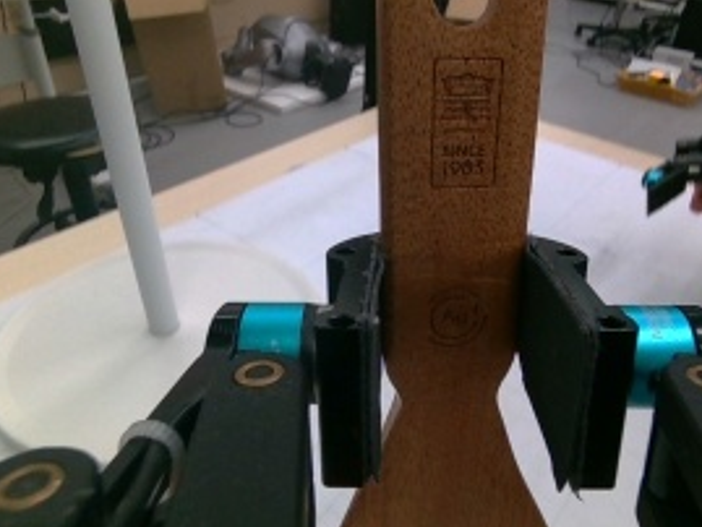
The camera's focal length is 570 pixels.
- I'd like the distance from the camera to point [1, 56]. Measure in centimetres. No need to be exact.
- Depth: 175 cm.
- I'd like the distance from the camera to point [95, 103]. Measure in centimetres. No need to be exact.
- Depth: 29 cm.
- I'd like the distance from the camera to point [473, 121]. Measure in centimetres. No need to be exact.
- Depth: 8 cm.
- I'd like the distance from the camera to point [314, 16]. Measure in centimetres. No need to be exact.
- Depth: 329 cm.
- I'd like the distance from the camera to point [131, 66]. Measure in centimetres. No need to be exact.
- Depth: 266 cm.
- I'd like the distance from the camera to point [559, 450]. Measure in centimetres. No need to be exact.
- Depth: 8 cm.
